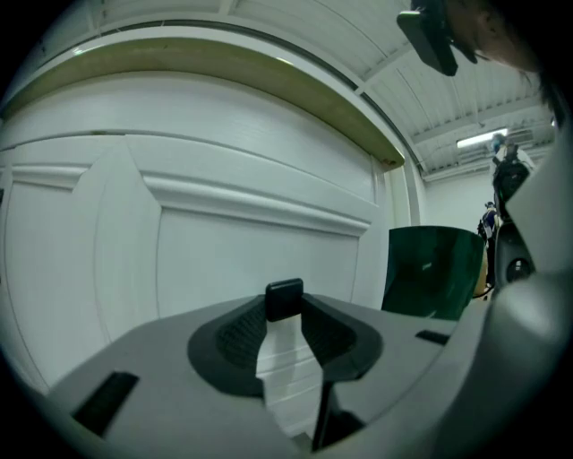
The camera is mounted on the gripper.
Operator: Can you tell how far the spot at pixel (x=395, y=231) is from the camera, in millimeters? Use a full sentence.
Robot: Measured from the camera, the spot at pixel (x=395, y=231) is 492 mm away.
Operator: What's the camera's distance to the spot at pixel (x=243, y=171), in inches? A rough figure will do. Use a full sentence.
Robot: The camera is separated from the spot at pixel (x=243, y=171) by 4 in.
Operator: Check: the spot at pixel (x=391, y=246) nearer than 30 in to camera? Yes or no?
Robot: yes
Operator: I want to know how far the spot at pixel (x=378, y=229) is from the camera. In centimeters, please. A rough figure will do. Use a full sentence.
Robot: The camera is separated from the spot at pixel (x=378, y=229) by 16 cm.
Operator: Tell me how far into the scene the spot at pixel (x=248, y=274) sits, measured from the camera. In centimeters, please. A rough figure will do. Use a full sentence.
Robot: The camera sees the spot at pixel (x=248, y=274) at a depth of 10 cm.
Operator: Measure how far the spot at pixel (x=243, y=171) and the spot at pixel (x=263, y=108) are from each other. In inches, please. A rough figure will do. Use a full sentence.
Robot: The real-world distance between the spot at pixel (x=243, y=171) and the spot at pixel (x=263, y=108) is approximately 3 in.
